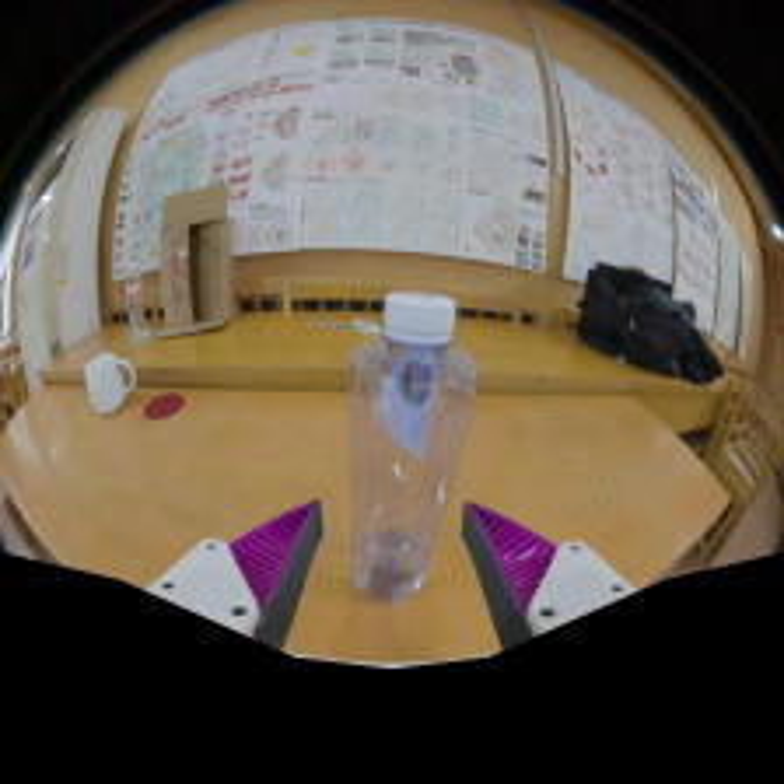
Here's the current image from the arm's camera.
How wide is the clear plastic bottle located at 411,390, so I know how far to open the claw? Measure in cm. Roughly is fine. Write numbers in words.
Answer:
Five centimetres
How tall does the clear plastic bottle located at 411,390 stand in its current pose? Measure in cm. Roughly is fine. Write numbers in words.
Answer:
Twenty-three centimetres
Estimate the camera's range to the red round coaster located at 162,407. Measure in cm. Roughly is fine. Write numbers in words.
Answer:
Forty-three centimetres
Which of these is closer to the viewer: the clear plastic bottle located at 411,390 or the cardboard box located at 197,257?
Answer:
The clear plastic bottle
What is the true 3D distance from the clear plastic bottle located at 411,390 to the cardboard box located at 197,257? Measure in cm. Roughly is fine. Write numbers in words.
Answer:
Eighty-eight centimetres
